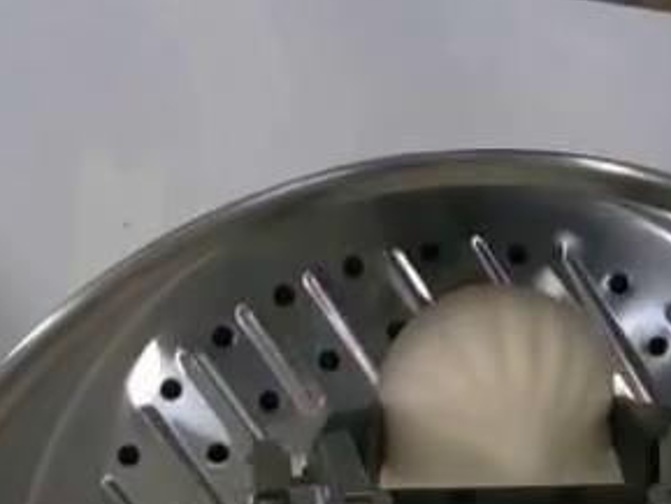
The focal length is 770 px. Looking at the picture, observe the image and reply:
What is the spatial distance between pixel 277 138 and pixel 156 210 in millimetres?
69

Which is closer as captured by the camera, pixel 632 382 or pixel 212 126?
pixel 632 382

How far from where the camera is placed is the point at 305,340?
0.246 meters

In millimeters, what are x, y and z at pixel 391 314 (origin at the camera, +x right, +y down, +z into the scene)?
(18, 20, 243)

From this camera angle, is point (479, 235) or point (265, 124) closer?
point (479, 235)

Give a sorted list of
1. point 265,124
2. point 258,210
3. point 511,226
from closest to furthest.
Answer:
point 258,210, point 511,226, point 265,124

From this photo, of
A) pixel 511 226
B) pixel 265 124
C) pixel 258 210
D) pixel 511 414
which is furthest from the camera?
pixel 265 124

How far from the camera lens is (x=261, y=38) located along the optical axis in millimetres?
390

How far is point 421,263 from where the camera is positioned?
0.791 feet

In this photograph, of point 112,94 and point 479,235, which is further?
point 112,94

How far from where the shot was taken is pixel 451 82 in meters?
0.386

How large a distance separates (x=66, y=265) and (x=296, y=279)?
20.0cm

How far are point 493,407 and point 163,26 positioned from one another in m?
0.269

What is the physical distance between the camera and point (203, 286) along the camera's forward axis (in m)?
0.244

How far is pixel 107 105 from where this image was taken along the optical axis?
0.397 metres

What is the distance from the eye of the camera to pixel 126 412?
25.3cm

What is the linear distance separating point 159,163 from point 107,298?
0.750 ft

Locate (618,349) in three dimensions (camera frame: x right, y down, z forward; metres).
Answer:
(0.093, 0.032, 0.241)

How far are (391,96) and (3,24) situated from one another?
18.5 cm

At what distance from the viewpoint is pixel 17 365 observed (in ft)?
0.575

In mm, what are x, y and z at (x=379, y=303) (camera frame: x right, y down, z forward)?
(15, 16, 243)

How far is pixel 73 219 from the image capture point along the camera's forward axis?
1.320 ft

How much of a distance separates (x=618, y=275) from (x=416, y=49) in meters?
0.188
